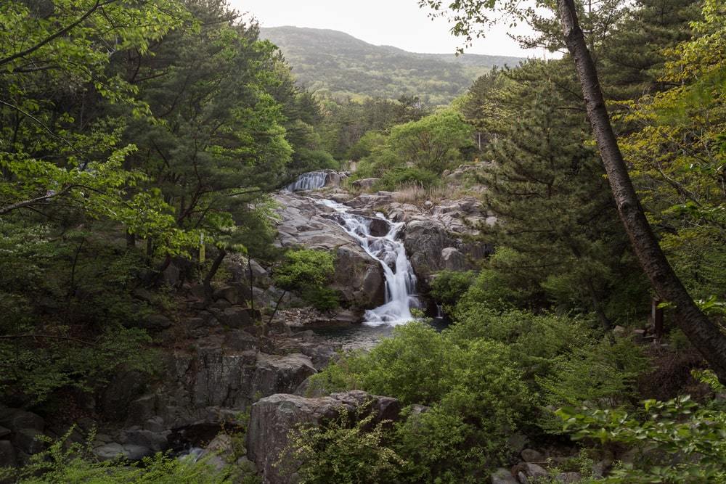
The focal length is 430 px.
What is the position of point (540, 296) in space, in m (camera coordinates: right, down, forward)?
(5.36, 1.65, 12.87)

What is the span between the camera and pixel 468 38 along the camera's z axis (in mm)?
5973

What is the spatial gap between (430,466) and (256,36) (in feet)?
88.3

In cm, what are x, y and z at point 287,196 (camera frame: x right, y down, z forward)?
(-504, -307, 2855)

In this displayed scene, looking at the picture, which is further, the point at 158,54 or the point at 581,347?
the point at 158,54

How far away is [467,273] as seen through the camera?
745 inches

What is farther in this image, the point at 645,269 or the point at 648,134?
the point at 648,134

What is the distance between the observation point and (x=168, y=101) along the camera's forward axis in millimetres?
13109

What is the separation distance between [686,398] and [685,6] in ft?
50.7

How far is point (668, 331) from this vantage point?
26.6 feet

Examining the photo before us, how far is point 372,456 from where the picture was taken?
5332 mm

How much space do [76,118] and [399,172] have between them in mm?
21808

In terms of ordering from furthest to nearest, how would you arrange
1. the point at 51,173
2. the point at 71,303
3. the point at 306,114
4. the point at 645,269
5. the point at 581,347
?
the point at 306,114
the point at 71,303
the point at 581,347
the point at 51,173
the point at 645,269

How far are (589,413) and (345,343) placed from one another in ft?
44.0

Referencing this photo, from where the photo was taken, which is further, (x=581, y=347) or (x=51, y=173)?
(x=581, y=347)

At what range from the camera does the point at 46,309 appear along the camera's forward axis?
10180 mm

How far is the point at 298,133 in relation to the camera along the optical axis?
3472 centimetres

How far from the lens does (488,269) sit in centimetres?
1355

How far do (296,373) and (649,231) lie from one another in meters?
8.73

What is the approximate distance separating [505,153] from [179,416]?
32.9 ft

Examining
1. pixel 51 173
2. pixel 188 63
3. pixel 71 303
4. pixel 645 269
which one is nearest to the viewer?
pixel 645 269

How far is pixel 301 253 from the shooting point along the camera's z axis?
657 inches

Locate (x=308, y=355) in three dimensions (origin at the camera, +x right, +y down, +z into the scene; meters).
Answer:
(-1.58, 3.31, 12.45)
